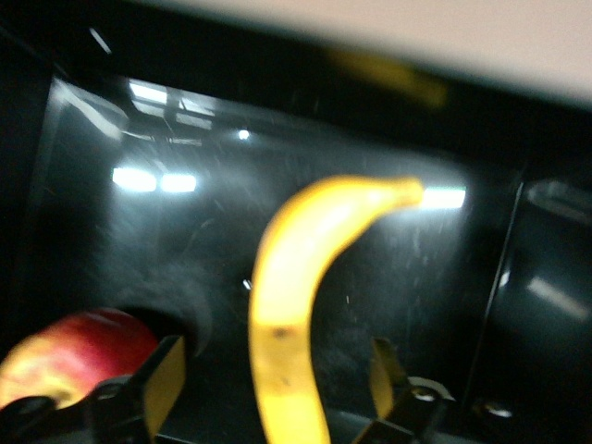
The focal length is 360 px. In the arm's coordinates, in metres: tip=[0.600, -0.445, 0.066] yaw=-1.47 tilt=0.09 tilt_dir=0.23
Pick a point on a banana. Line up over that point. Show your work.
Banana: pixel (287, 306)
Going straight down, the gripper lands at: (276, 360)
Offset right in the picture ≈ 0.006 m
Offset up in the picture ≈ 0.025 m
Picture right, in the arm's axes = (cos(yaw), sin(yaw)) = (cos(-1.47), sin(-1.47)) = (0.101, -0.995)
Picture up, in the arm's axes = (-sin(yaw), cos(yaw)) = (0.995, 0.101)
Move = offset right · picture right + offset up · picture up = 0.006 · (0.101, -0.995) + 0.025 · (0.995, 0.101) = (0.025, -0.003) m
Goal = tip + move = (0.600, -0.445) + (0.025, -0.003) = (0.625, -0.448) m
Length of the move = √(0.025² + (-0.003)²) = 0.025 m
Lined up already (within 0.02 m)? 0.025 ≥ 0.02, so no
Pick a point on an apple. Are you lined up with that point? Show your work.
Apple: pixel (75, 355)
Going straight down, the gripper lands at: (276, 360)
Offset right in the picture ≈ -0.094 m
Offset up in the picture ≈ 0.003 m
Picture right, in the arm's axes = (cos(yaw), sin(yaw)) = (cos(-1.47), sin(-1.47)) = (0.101, -0.995)
Picture up, in the arm's axes = (-sin(yaw), cos(yaw)) = (0.995, 0.101)
Move = offset right · picture right + offset up · picture up = -0.094 · (0.101, -0.995) + 0.003 · (0.995, 0.101) = (-0.007, 0.094) m
Goal = tip + move = (0.600, -0.445) + (-0.007, 0.094) = (0.593, -0.351) m
Length of the move = √((-0.007)² + 0.094²) = 0.094 m
Lined up (within 0.02 m)? 0.094 ≥ 0.02, so no
